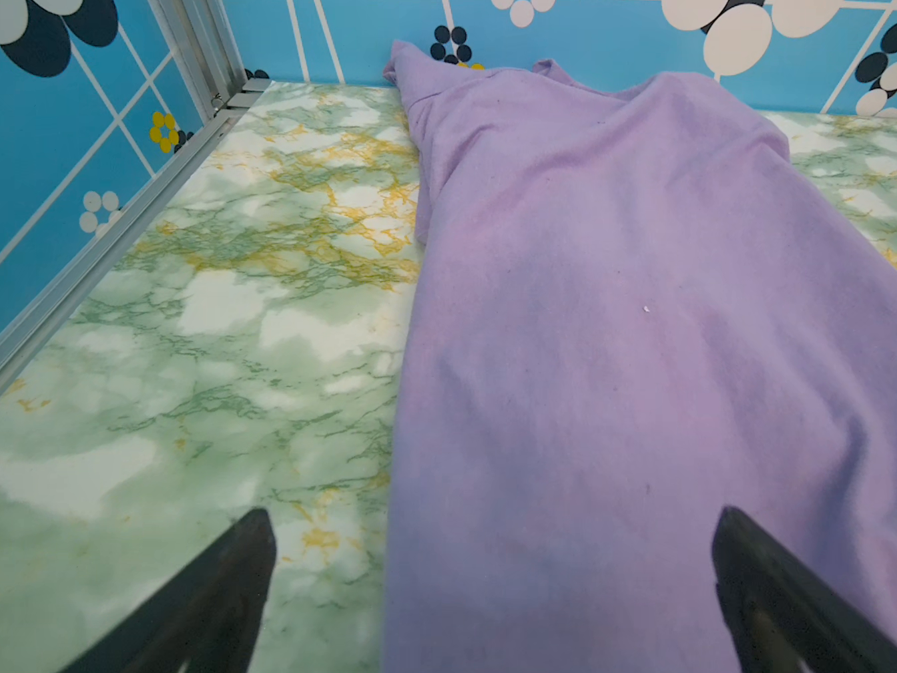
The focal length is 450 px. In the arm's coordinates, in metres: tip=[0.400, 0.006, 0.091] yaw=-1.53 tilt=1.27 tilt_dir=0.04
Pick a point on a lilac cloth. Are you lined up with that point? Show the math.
Lilac cloth: pixel (654, 353)
Spot straight below the gripper: (479, 613)
Error right in the image ≈ 0.074 m
Error up in the image ≈ 0.084 m
Image right, in the arm's axes = (cos(yaw), sin(yaw)) = (cos(-1.53), sin(-1.53)) = (0.041, -0.999)
Image up, in the arm's axes = (-sin(yaw), cos(yaw)) = (0.999, 0.041)
Move = error right * image right + error up * image up = 0.074 * (0.041, -0.999) + 0.084 * (0.999, 0.041) = (0.087, -0.070) m
New position = tip + move = (0.400, 0.006) + (0.087, -0.070) = (0.487, -0.064) m
Length of the move = sqrt(0.087^2 + (-0.070)^2) = 0.112 m
Lined up (within 0.02 m)? 0.112 >= 0.02, so no
